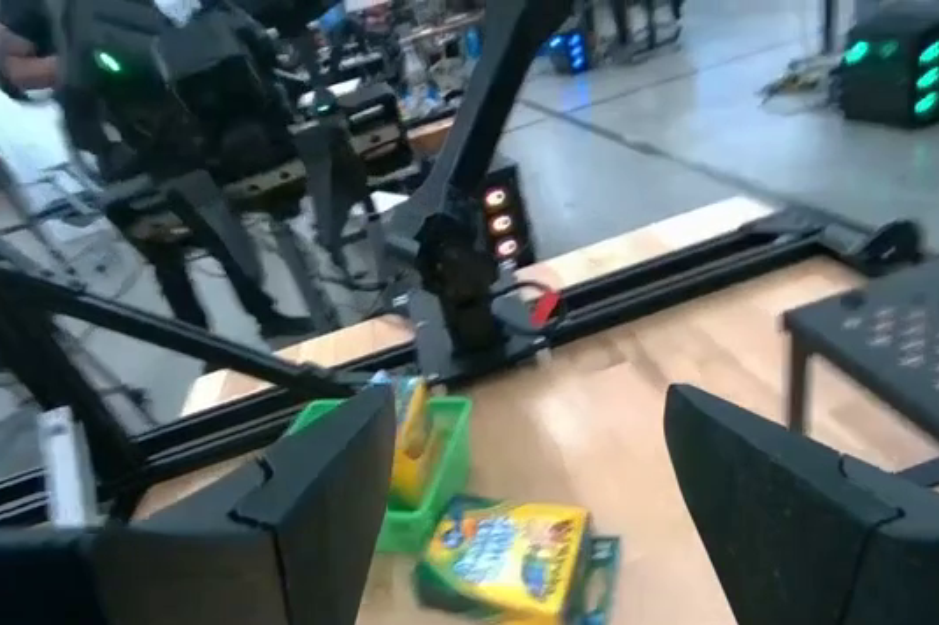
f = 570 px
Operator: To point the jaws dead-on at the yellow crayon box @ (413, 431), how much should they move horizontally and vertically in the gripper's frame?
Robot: Left 2.3 in, then down 6.2 in.
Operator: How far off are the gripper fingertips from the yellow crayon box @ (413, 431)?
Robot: 11.5 in.
